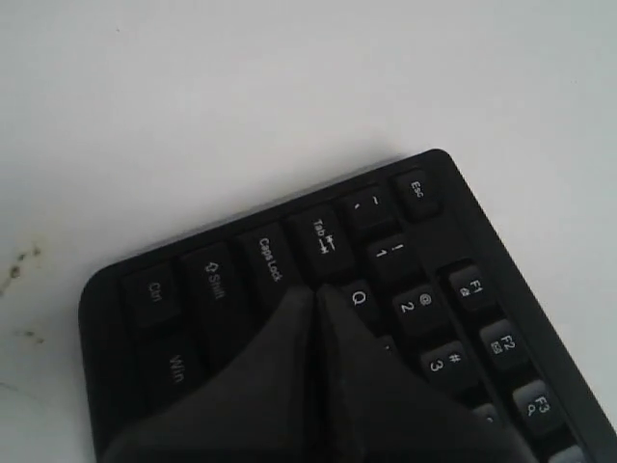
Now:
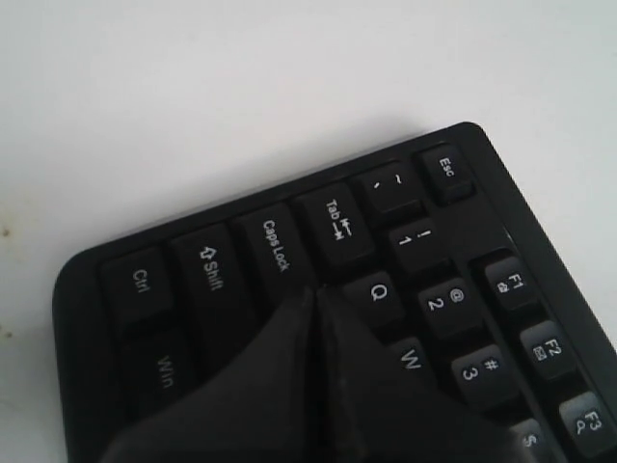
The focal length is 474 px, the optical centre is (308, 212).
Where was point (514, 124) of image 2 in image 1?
[480, 148]
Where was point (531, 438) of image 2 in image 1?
[488, 420]
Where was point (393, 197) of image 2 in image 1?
[371, 216]
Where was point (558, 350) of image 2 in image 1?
[512, 345]
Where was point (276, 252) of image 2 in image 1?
[270, 265]
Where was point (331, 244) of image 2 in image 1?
[317, 257]
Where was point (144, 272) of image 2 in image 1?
[157, 284]
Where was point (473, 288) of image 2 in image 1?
[440, 293]
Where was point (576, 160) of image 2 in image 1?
[536, 179]
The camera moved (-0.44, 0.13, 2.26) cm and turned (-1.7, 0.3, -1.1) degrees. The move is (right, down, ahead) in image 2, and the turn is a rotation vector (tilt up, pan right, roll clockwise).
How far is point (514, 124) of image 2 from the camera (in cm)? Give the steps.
Match in image 1: (480, 148)
Lens distortion: small
With the camera's turn undone = (480, 148) rotated by (1.7, -0.3, 1.1) degrees = (479, 137)
Parallax in x = 479 − 514 = -35 px
Pixels from centre = 479 − 308 = 171 px
Depth = (focal length × move right − pixels from centre × move ahead) / parallax = (474 × (-0.44) − 171 × 2.26) / (-35) = (-208.56 − 386.46) / (-35) = -595.02 / (-35) = 17.0 cm
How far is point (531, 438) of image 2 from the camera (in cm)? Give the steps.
Match in image 1: (488, 420)
Lens distortion: small
With the camera's turn undone = (488, 420) rotated by (1.7, -0.3, 1.1) degrees = (479, 406)
Parallax in x = 479 − 531 = -52 px
Pixels from centre = 479 − 308 = 171 px
Depth = (focal length × move right − pixels from centre × move ahead) / parallax = (474 × (-0.44) − 171 × 2.26) / (-52) = (-208.56 − 386.46) / (-52) = -595.02 / (-52) = 11.4 cm
